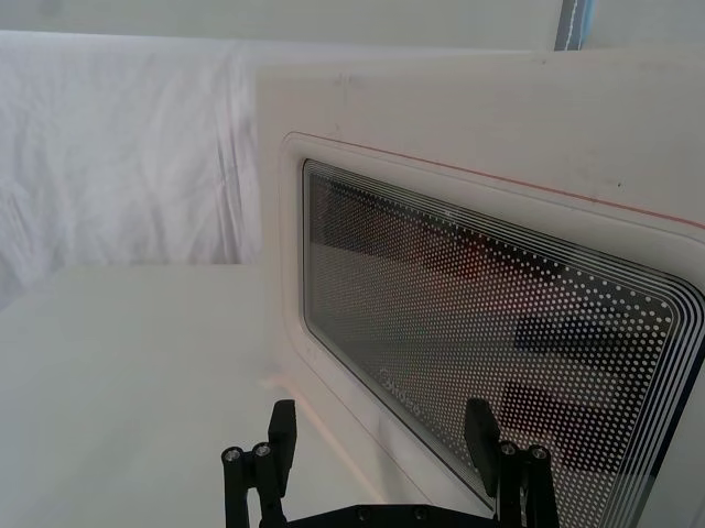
In this image, is point [253, 186] over 500 millimeters away from the camera? yes
Who's closer to the camera, point [19, 289] or point [608, 105]? Answer in a sentence. Point [19, 289] and point [608, 105] differ in depth, and the closer of them is point [608, 105].
Verify: point [548, 367] has smaller depth from the camera than point [405, 483]. yes
Point [297, 84] or point [183, 86]: which one is nearer the camera? Answer in a sentence. When point [297, 84] and point [183, 86] are compared by distance to the camera, the closer is point [297, 84].
Please determine how far apart point [548, 367] and point [253, 186] are. Roughly is fine. Answer in a sentence. A string stretched from point [548, 367] to point [253, 186] would measure 577 millimeters.
Report the point-to-point distance between point [183, 86] and point [19, 289]. Roughly is fine. Answer in a sentence. Going straight from point [183, 86] to point [19, 289] covers 422 millimeters.
